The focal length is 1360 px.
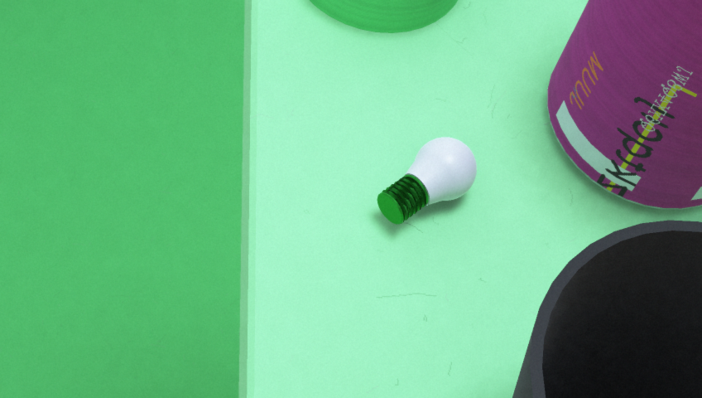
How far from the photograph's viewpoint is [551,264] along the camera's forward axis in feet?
1.435

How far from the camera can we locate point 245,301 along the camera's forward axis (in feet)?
1.390

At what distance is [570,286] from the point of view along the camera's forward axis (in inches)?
13.15

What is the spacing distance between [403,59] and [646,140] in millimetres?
92

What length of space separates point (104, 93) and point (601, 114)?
1071 mm

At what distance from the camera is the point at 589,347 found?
1.242 ft

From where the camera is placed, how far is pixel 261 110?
0.448 m

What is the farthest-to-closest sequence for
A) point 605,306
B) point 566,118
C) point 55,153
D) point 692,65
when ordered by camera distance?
point 55,153, point 566,118, point 692,65, point 605,306

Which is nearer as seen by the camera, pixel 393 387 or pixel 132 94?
pixel 393 387

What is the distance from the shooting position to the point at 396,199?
0.422 meters

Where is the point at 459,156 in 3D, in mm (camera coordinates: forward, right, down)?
(428, 34, -13)

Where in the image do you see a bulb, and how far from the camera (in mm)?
(430,179), 426 mm

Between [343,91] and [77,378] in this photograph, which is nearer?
[343,91]

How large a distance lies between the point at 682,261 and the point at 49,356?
1.011 meters

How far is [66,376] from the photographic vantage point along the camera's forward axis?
1.275 meters

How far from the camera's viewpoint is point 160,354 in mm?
1302

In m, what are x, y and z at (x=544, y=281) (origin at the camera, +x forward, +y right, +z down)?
(0.434, 0.062, 0.026)
